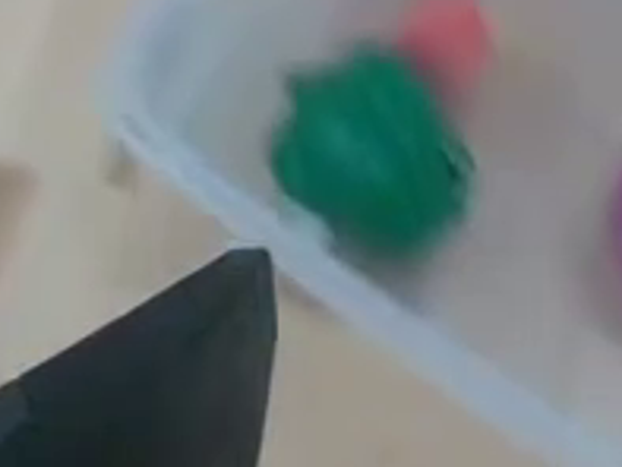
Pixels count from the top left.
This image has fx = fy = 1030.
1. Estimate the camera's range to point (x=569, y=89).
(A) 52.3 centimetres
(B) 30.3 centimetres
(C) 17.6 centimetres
B
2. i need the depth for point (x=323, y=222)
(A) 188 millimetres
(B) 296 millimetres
B
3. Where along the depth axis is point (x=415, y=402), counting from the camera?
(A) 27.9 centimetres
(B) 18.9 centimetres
A
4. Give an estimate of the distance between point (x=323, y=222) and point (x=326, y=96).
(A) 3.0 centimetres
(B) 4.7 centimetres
B
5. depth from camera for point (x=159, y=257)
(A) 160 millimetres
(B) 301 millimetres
B
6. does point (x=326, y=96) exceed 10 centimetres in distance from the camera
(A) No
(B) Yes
B
